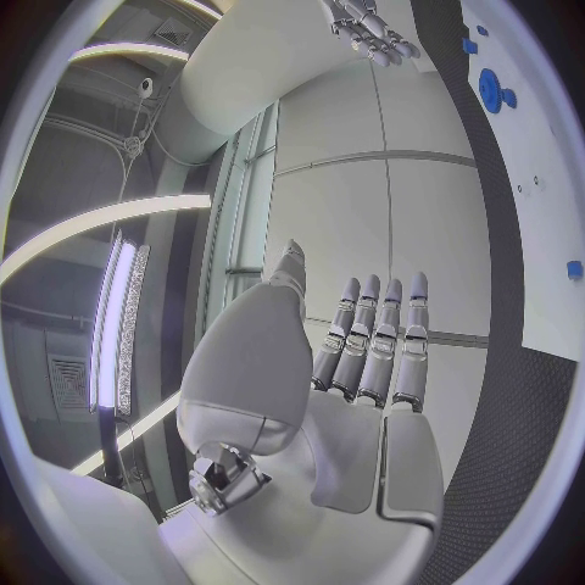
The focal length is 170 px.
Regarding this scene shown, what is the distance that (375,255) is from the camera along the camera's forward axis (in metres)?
0.803

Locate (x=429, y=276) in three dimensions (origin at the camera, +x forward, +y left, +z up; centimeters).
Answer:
(65.6, -67.0, 7.6)

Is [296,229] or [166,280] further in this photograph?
[166,280]

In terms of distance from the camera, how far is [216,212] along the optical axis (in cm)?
151.7

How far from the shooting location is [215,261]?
1664mm

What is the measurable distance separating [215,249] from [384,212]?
1.615 metres

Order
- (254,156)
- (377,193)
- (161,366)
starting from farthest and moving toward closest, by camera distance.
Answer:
1. (254,156)
2. (161,366)
3. (377,193)

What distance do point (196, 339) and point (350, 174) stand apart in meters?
1.754

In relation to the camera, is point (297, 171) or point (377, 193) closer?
point (377, 193)

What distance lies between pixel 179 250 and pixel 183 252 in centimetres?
4.5

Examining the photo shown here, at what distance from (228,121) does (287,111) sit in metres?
0.512

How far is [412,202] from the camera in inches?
27.49

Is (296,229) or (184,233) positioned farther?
(184,233)

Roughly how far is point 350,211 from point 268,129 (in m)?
1.636

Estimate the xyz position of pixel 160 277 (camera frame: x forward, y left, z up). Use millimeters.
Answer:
(1368, 1411, 147)

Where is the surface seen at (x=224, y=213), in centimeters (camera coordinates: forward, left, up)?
(167.2, 80.0, 73.5)

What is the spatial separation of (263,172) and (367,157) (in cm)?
125.3

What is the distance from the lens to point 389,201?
2.494 ft

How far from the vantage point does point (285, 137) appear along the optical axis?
1.086 metres

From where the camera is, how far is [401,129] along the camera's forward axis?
27.00 inches

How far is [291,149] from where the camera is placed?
3.491 ft

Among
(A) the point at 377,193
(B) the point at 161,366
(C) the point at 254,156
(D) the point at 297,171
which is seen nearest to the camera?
(A) the point at 377,193

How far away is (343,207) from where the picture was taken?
894mm
